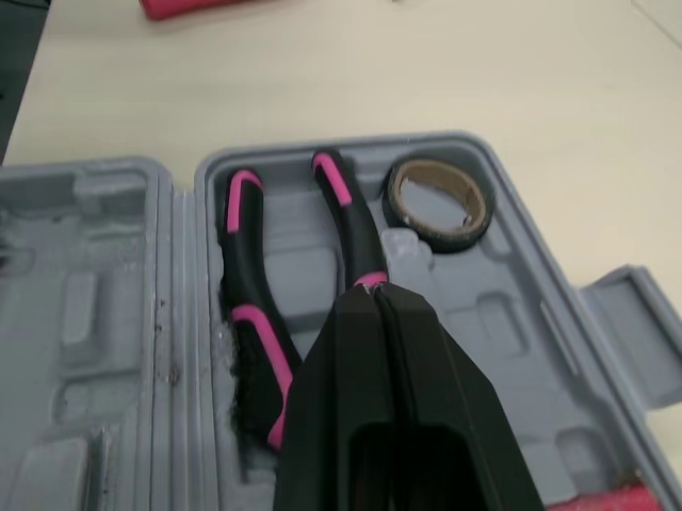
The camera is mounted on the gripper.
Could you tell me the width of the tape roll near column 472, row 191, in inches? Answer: 1.6 in
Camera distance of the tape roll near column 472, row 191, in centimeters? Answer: 17.0 cm
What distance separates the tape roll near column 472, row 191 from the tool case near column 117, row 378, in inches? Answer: 5.6 in
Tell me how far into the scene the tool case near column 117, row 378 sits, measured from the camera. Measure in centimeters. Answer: 12.1 cm
